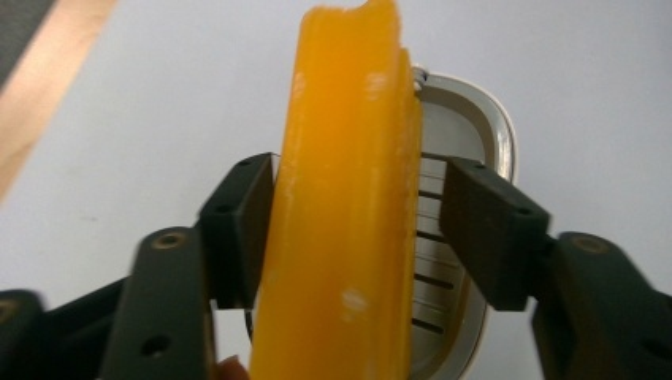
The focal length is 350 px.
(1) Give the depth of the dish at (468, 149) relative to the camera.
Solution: 0.111 m
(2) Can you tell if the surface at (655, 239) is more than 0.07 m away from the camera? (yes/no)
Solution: yes
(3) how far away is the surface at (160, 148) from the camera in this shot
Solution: 0.194 m
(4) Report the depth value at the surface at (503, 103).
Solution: 0.184 m
